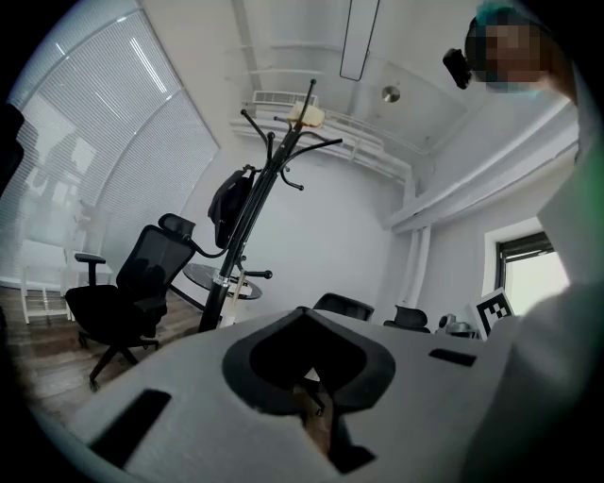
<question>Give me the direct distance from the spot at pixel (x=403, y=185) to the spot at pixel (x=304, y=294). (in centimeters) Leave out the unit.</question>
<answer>224</answer>
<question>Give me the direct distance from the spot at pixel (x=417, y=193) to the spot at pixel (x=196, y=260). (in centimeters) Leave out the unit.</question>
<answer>317</answer>
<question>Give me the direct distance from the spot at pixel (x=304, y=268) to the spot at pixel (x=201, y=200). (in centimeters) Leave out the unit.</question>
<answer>187</answer>
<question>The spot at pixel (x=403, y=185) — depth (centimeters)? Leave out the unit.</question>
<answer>193</answer>
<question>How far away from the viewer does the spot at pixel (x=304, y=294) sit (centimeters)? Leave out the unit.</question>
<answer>167</answer>
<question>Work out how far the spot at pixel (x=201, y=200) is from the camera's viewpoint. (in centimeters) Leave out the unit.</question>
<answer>191</answer>
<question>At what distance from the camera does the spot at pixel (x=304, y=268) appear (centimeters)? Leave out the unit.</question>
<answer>174</answer>
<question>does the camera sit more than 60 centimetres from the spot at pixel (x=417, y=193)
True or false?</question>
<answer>true</answer>
